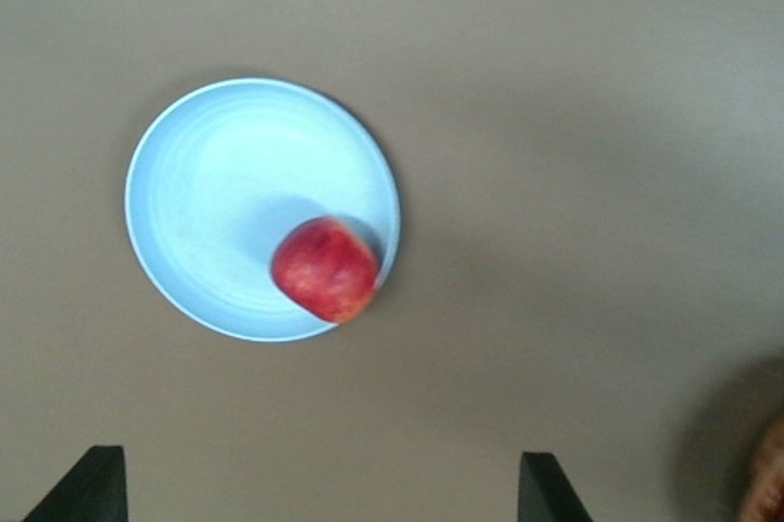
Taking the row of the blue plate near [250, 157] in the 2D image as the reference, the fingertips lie below it.
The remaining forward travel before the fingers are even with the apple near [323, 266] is 292 mm.
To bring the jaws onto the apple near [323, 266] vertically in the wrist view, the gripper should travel 18 mm up.
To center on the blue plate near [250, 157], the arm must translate left.
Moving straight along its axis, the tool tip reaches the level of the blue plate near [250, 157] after 332 mm.
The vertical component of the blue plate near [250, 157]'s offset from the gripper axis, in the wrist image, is 92 mm up.
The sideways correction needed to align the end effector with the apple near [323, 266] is 19 mm left.
